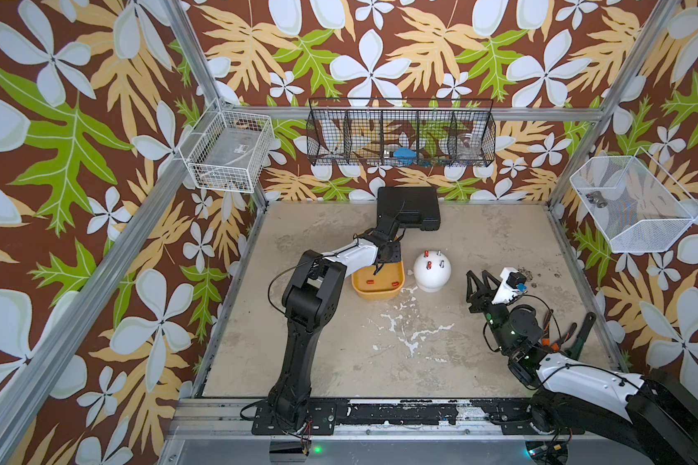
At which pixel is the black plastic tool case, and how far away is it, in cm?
(397, 206), 115.8 cm
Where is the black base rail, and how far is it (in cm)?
(322, 416), 75.5 cm
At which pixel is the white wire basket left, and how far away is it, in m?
(238, 158), 0.836 m
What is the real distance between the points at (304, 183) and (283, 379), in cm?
76.6
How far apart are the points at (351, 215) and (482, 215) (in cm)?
51.8
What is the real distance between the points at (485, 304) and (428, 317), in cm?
25.3
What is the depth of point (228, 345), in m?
0.872
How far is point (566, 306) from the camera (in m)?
0.953
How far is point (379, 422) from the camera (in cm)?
75.2
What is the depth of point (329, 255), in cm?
62.5
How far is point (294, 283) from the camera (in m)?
0.588
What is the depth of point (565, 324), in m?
0.913
